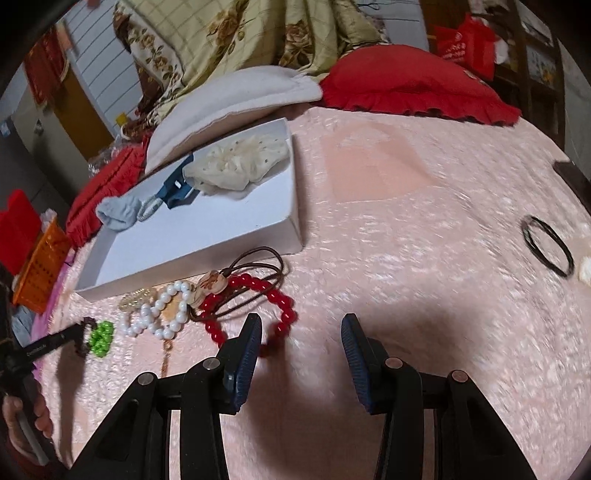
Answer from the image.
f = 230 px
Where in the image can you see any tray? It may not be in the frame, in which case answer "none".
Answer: <207, 236>
